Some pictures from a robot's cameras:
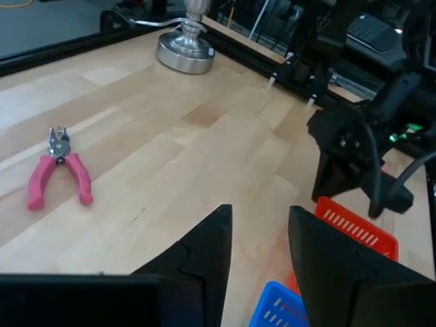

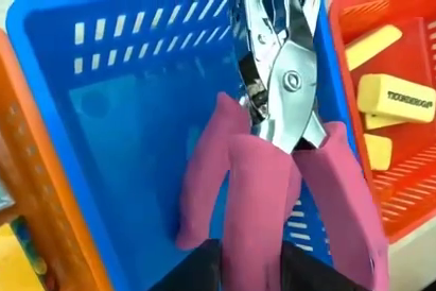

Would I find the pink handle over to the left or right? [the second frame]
right
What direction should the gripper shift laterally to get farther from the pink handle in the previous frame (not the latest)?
right
